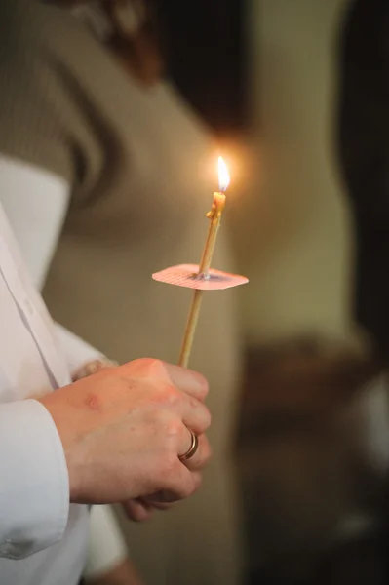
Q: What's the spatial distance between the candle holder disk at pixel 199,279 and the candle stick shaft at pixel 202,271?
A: Approximately 6 mm
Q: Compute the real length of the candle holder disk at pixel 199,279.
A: Approximately 62 mm
